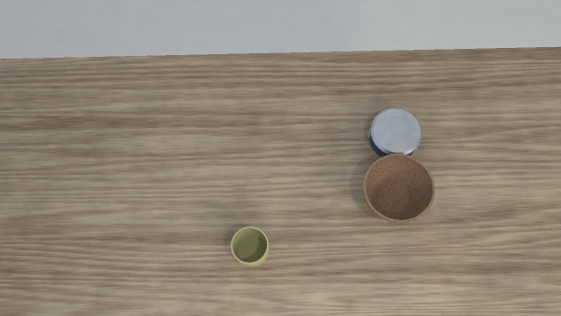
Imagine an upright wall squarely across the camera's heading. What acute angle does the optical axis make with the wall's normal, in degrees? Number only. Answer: 71
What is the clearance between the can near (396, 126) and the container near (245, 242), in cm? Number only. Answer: 24
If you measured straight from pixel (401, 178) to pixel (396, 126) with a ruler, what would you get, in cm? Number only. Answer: 9
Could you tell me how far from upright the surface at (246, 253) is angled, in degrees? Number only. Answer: 90
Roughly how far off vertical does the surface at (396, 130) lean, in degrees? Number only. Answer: 90
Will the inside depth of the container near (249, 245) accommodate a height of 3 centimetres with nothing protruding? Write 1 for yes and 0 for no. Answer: 1
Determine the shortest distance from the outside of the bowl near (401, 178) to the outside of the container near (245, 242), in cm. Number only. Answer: 16
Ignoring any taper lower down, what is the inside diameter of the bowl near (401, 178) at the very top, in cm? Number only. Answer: 10
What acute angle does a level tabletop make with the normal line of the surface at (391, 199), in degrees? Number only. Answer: 90
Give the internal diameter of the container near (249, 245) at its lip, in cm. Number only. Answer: 5
